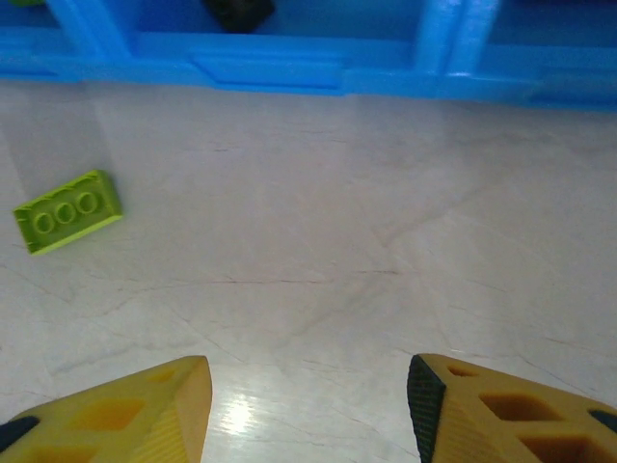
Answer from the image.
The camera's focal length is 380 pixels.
Is the small black cube-like plastic brick at pixel [241, 16] or is the blue tray at pixel [522, 52] the farther one from the camera?
The small black cube-like plastic brick.
Next: overall length of the lime-green lego brick at pixel [84, 204]. I need it in cm. A rough figure will do.
Around 7 cm.
Next, the distance between the lime-green lego brick at pixel [84, 204] and the blue tray at pixel [522, 52]. I need it in cm. A rough figure will do.
Around 24 cm.
Work out how far the lime-green lego brick at pixel [84, 204] is from the camera's viewpoint. I need it in cm. A rough figure will do.
Around 23 cm.
